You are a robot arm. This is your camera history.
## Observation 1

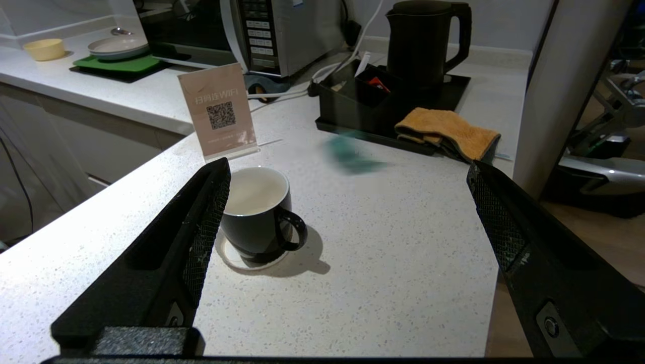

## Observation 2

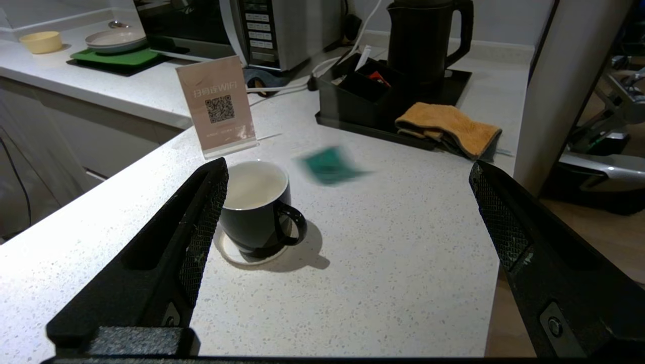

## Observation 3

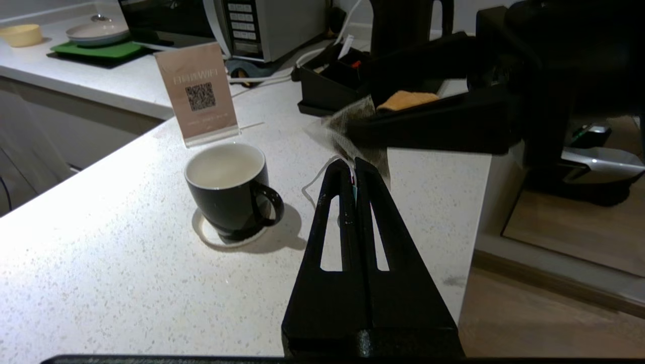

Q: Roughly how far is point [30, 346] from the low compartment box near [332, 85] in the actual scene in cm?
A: 51.9 cm.
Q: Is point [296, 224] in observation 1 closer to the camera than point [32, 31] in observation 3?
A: Yes.
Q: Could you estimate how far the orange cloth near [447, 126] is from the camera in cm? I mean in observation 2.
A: 56.0 cm.
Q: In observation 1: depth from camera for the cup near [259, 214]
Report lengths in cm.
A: 35.2 cm.
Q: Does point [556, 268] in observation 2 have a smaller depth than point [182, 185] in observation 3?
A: Yes.
